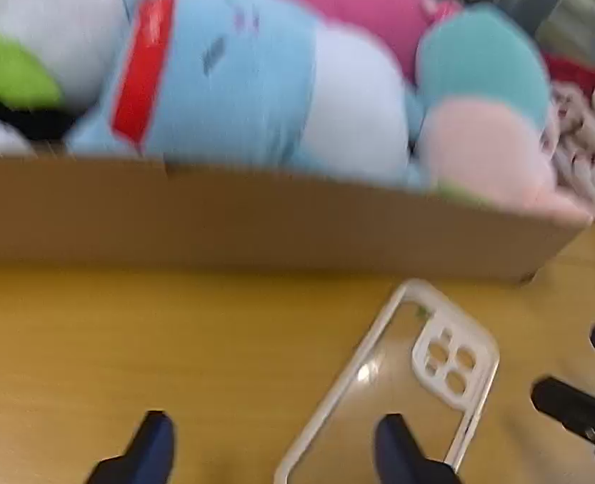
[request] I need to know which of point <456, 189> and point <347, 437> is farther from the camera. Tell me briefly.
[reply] It would be point <456, 189>.
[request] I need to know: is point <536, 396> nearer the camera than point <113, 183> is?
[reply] No
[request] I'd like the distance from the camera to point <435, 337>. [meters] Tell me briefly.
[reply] It's 0.239 m away.
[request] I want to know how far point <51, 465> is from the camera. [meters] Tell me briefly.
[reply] 0.134 m from the camera.
